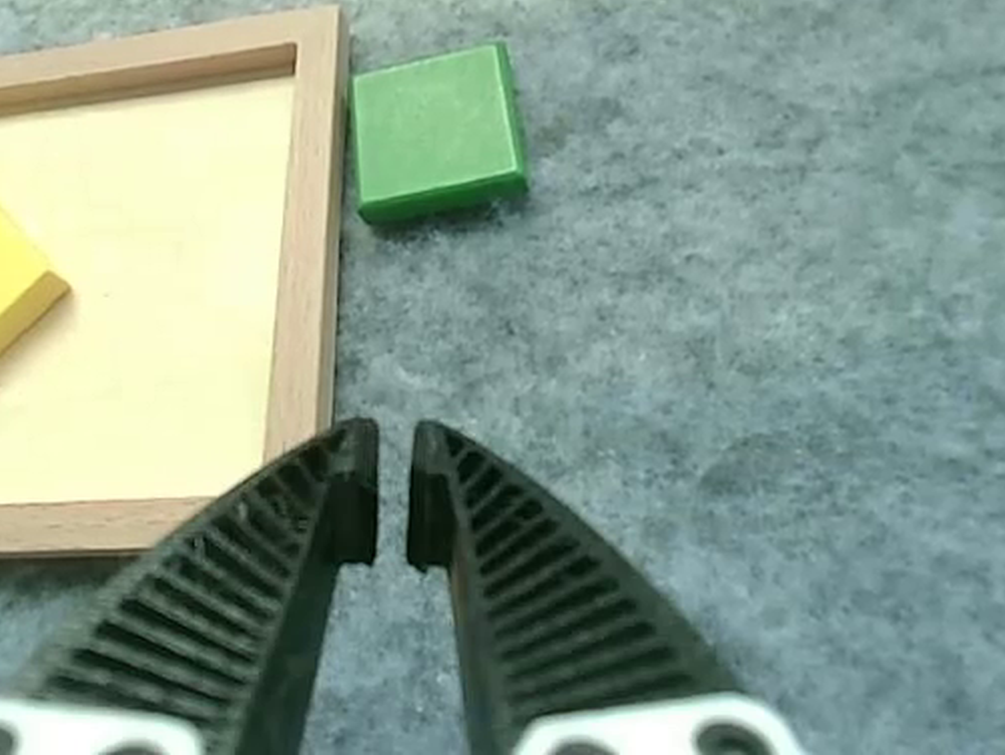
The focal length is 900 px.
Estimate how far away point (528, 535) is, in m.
0.101
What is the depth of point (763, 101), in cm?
18.3
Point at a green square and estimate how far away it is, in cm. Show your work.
Location: (436, 121)
Edges: (356, 152), (517, 116)
Size in pixels = sqrt((517 - 356)^2 + (152 - 116)^2) = 165 px
Real size: about 3.4 cm
Depth = focal length * real size / size in pixels = 900 * 3.4 / 165 = 18.5 cm
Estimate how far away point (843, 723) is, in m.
0.138
